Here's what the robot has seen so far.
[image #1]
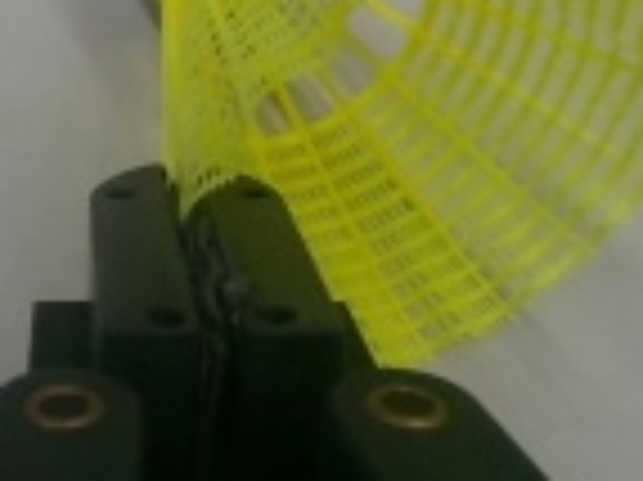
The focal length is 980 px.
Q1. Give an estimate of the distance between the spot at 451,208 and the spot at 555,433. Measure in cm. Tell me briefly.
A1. roughly 3.0 cm

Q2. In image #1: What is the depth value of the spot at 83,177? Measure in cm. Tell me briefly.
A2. 13.1 cm, roughly.

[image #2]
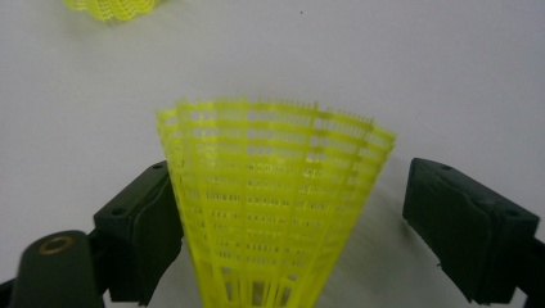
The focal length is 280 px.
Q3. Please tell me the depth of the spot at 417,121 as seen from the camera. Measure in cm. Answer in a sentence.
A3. The depth is 12.2 cm.

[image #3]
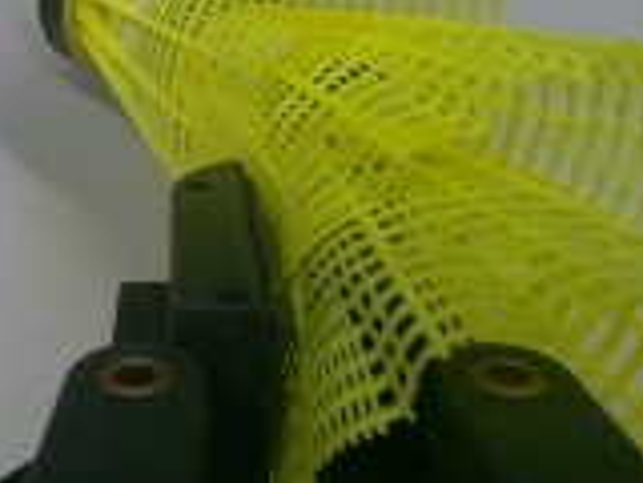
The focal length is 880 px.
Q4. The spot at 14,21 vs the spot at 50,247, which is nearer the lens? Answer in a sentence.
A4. It looks like the spot at 50,247 is nearer.

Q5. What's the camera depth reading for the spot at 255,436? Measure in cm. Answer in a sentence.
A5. I'd estimate 7.7 cm.

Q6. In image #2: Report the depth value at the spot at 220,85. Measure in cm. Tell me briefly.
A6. Roughly 13.0 cm.

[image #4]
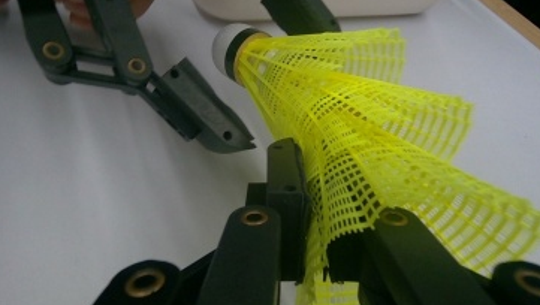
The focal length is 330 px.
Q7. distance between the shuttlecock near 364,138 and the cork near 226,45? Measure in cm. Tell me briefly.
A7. roughly 7.6 cm

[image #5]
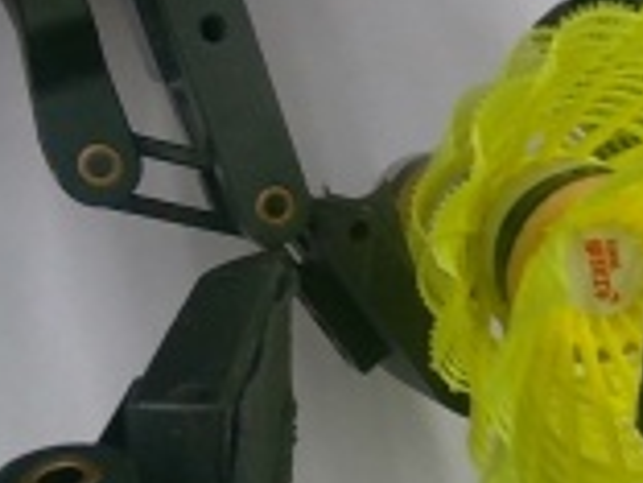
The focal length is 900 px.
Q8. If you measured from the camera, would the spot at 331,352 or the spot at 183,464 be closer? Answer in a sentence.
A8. The spot at 183,464 is closest.

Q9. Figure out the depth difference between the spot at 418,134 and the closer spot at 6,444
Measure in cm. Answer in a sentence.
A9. The gap is 4.3 cm.

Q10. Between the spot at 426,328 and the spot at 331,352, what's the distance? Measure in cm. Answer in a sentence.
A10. The distance is about 7.7 cm.

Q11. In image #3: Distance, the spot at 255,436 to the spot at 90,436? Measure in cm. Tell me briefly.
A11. Somewhere around 1.9 cm.

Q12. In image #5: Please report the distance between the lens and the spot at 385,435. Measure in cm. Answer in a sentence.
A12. Its depth is about 19.4 cm.

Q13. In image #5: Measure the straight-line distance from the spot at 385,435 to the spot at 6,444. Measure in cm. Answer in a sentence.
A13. It comes to 7.7 cm.

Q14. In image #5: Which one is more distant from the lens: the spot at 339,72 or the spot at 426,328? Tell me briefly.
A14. Farther: the spot at 339,72

